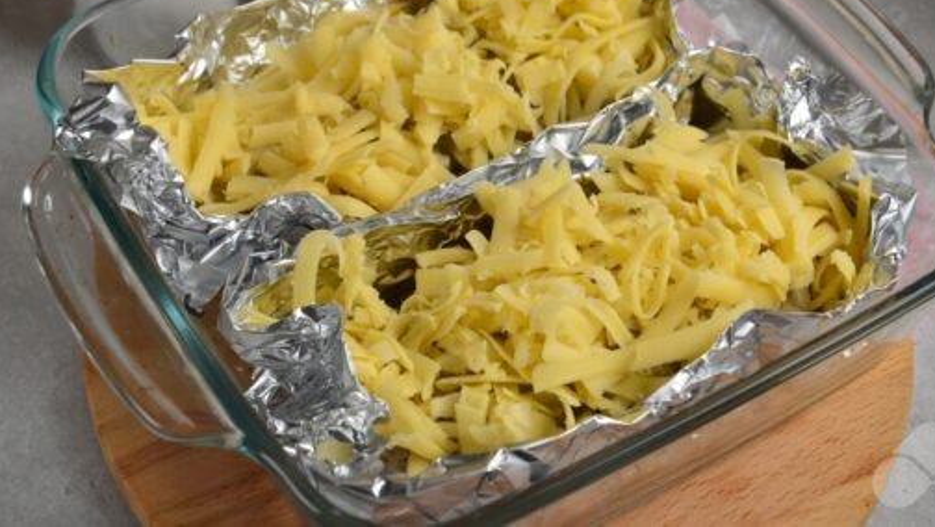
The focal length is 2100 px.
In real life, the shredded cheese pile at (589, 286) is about 0.192m long.
